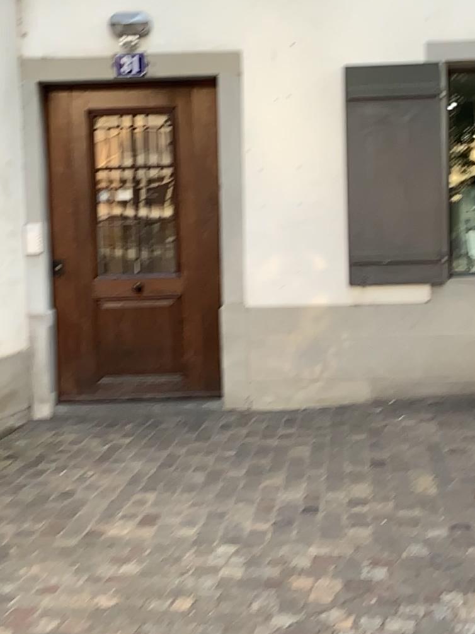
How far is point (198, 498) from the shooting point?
478 centimetres

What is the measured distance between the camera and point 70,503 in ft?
15.9

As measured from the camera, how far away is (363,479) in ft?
16.1

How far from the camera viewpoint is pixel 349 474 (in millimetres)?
4991
